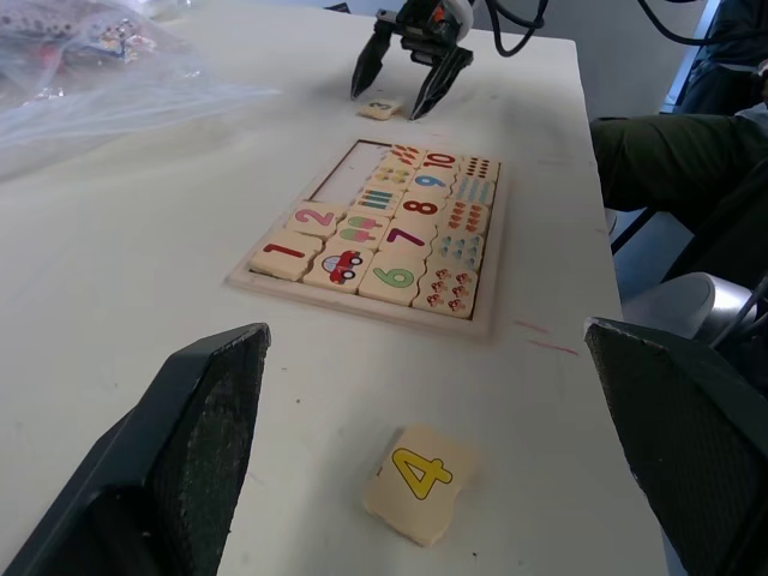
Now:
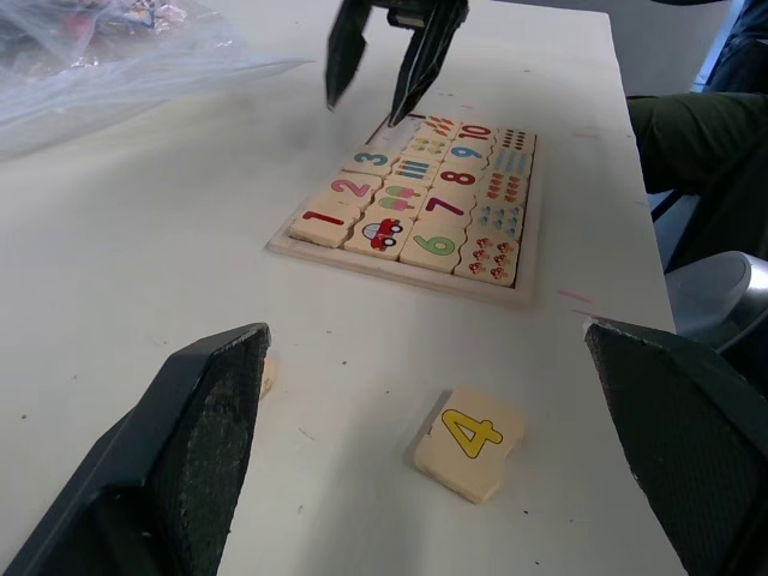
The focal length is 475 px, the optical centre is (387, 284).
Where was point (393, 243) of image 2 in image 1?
[352, 275]
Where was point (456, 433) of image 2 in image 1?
[406, 473]
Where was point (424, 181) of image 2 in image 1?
[386, 212]
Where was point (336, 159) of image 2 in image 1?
[301, 189]
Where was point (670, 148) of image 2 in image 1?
[639, 168]
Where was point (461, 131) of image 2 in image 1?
[426, 159]
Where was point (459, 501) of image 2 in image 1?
[406, 544]
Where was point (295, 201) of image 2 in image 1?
[258, 233]
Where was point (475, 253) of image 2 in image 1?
[434, 285]
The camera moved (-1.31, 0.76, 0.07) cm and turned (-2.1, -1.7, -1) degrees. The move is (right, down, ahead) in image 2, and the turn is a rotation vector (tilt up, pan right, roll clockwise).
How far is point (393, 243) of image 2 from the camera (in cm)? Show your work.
Match in image 1: (352, 275)
Lens distortion: small
With the camera's turn undone = (352, 275) rotated by (2.1, 1.7, 1) degrees = (366, 257)
Parallax in x = 366 - 393 = -27 px
Pixels from centre = 366 - 387 = -21 px
Depth = (focal length * move right - pixels from centre * move ahead) / parallax = (475 * (-1.31) - (-21) * 0.07) / (-27) = (-622.25 - (-1.47)) / (-27) = -620.78 / (-27) = 23.0 cm
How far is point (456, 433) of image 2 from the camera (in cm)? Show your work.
Match in image 1: (406, 473)
Lens distortion: small
With the camera's turn undone = (406, 473) rotated by (2.1, 1.7, 1) degrees = (417, 454)
Parallax in x = 417 - 456 = -39 px
Pixels from centre = 417 - 387 = 30 px
Depth = (focal length * move right - pixels from centre * move ahead) / parallax = (475 * (-1.31) - 30 * 0.07) / (-39) = (-622.25 - 2.1) / (-39) = -624.35 / (-39) = 16.0 cm
